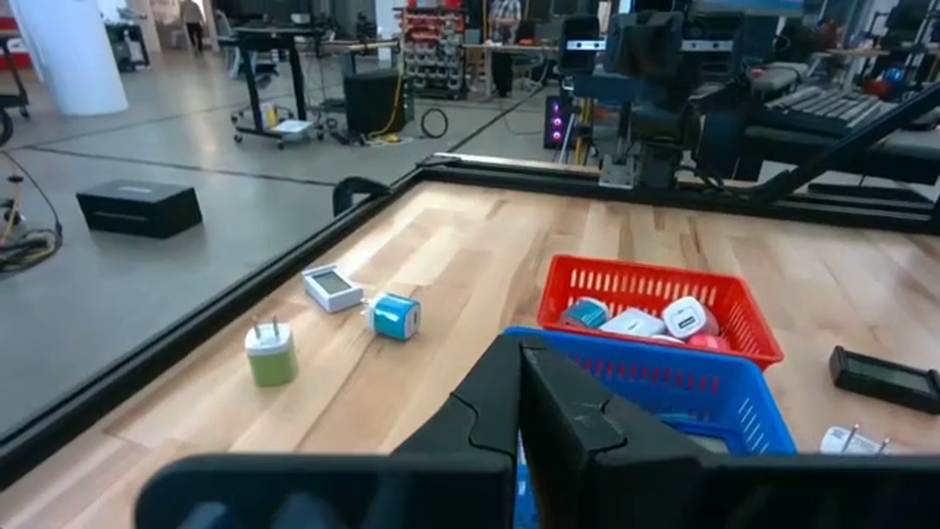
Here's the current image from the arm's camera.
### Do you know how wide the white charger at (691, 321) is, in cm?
Approximately 3.4 centimetres.

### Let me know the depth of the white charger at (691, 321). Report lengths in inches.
Approximately 13.9 inches.

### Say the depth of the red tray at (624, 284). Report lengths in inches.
Approximately 15.7 inches.

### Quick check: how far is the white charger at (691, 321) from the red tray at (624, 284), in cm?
Approximately 6.2 centimetres.

